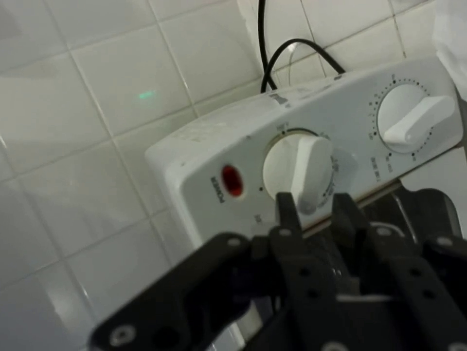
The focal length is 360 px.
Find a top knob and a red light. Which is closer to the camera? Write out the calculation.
Top knob: pixel (412, 111), depth ≈ 20.1 cm
Red light: pixel (232, 182), depth ≈ 17.8 cm
Depths: 17.8 < 20.1
Closer: red light
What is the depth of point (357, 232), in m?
0.135
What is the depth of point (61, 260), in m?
0.443
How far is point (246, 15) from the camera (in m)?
0.493
